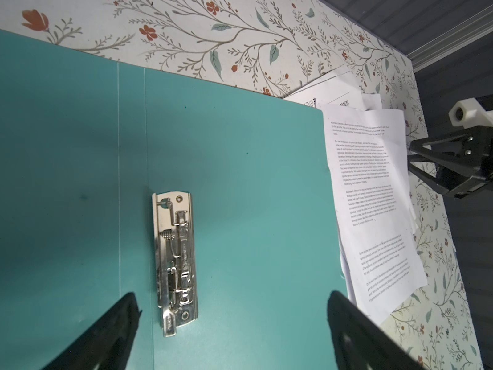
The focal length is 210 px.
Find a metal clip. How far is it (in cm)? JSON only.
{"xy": [175, 262], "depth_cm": 16.6}
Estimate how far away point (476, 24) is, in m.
0.477
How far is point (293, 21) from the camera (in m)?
0.311
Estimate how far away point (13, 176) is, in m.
0.131
